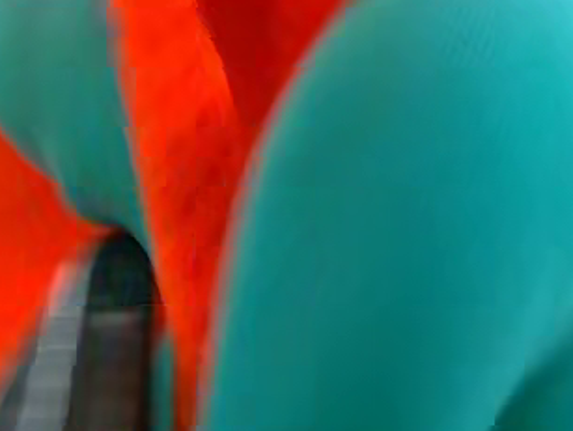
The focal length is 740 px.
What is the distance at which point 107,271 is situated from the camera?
0.242 ft

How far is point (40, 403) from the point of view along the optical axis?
0.062 metres

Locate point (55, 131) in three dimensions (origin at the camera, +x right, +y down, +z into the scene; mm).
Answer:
(-26, -9, 80)

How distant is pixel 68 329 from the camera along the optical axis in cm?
6.8

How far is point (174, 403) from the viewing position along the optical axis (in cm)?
6.4

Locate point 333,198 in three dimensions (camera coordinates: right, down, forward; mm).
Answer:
(3, -1, 57)

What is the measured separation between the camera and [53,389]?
0.063 m

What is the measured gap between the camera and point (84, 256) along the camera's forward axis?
79 millimetres

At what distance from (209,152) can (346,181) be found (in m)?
0.015

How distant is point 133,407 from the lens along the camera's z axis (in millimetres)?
61

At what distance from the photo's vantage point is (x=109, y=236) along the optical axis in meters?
0.079

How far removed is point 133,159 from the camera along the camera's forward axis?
0.067m

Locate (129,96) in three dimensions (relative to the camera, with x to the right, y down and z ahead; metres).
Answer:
(-0.014, -0.011, 0.065)
